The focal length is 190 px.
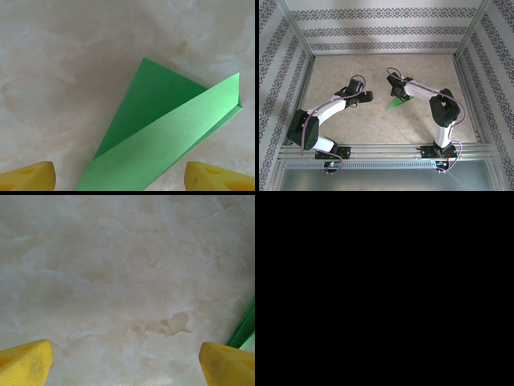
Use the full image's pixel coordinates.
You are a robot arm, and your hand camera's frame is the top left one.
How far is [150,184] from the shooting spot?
0.458 ft

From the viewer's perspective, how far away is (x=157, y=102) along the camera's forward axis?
5.35 inches

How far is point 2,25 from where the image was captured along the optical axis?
139 mm

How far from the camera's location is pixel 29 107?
14.2 centimetres

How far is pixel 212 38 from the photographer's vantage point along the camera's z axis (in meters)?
0.142

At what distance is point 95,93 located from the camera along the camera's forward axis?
142 millimetres

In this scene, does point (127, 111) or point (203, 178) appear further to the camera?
point (127, 111)

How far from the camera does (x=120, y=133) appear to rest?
5.50 inches

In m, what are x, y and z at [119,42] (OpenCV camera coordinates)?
(-0.006, -0.039, 0.141)

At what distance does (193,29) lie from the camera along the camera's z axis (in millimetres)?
141

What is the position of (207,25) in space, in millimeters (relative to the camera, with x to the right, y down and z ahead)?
(58, -50, 141)

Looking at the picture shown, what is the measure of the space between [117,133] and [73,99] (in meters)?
0.041

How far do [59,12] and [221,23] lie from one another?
118 mm

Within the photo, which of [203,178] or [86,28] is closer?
[203,178]

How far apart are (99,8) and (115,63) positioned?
0.137 feet

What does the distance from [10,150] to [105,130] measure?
77 millimetres
